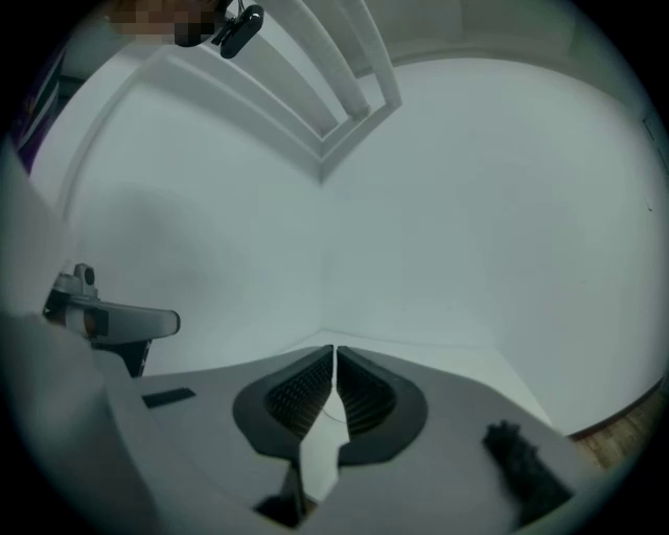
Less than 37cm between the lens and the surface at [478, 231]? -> No
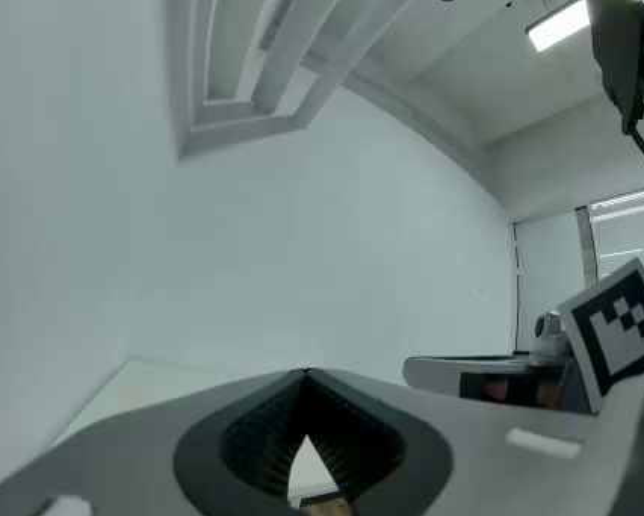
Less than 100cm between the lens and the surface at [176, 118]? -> Yes
